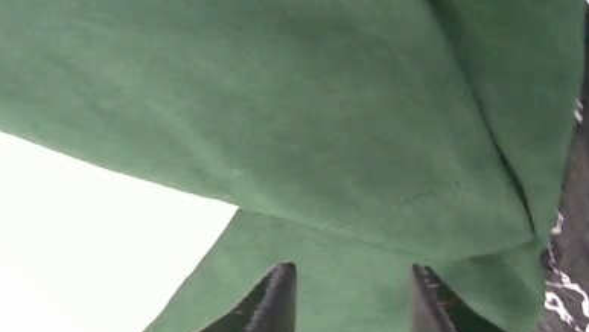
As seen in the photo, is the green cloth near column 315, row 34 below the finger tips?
no

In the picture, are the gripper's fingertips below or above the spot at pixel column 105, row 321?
above

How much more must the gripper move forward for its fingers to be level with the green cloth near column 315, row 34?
5 cm

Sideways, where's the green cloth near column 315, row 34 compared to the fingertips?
1 cm to the left

